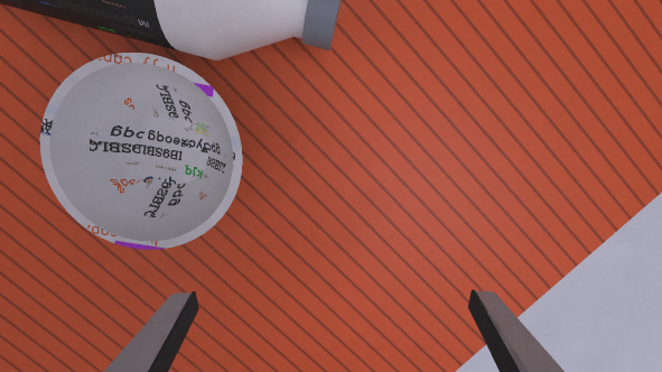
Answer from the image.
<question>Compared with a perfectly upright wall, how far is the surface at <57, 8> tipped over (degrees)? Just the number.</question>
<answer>21</answer>
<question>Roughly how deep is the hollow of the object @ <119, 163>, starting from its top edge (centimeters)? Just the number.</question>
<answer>3.5</answer>
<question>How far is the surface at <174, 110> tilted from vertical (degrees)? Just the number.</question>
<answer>40</answer>
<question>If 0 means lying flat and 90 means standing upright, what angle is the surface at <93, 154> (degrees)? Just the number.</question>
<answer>56</answer>
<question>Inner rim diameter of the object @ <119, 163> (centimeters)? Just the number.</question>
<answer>8.4</answer>
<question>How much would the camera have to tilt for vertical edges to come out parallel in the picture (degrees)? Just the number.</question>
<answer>81</answer>
